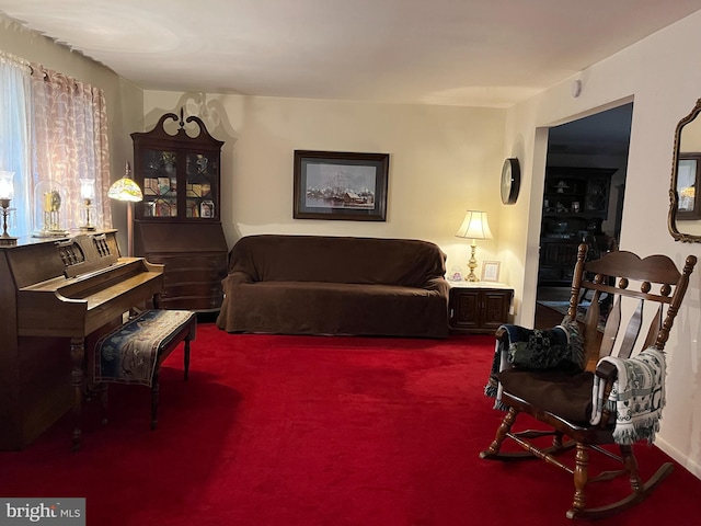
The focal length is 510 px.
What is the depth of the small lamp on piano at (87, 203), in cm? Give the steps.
Endpoints: (87, 178), (87, 231)
True size ≈ 34.8 cm
Size in pixels = 231 - 178 = 53 px
Depth = focal length · true size / size in pixels = 510 · 34.8 / 53 = 334.9 cm
